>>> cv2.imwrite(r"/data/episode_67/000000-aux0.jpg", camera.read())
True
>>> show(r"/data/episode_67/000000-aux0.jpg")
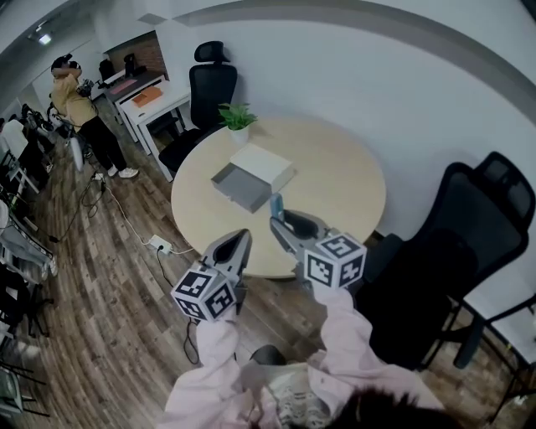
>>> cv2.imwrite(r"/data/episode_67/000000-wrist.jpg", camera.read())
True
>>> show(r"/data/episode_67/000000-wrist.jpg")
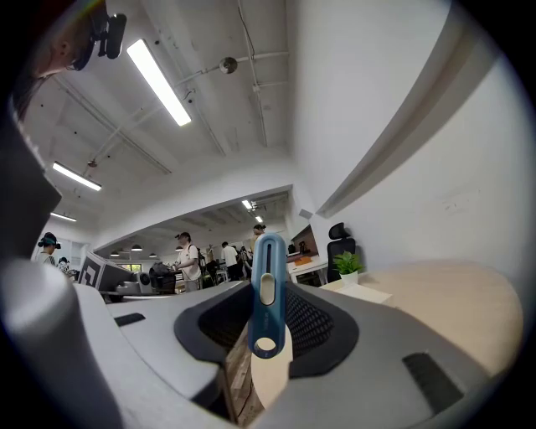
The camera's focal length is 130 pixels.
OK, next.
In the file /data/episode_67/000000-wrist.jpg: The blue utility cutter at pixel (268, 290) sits 0.1m from the camera.
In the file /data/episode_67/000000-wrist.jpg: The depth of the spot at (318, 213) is 2.0m.
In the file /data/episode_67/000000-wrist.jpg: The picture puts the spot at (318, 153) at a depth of 1.3m.
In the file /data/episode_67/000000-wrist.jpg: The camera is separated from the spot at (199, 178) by 2.4m.
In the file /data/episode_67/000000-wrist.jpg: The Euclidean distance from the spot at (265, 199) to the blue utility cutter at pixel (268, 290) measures 4.5m.
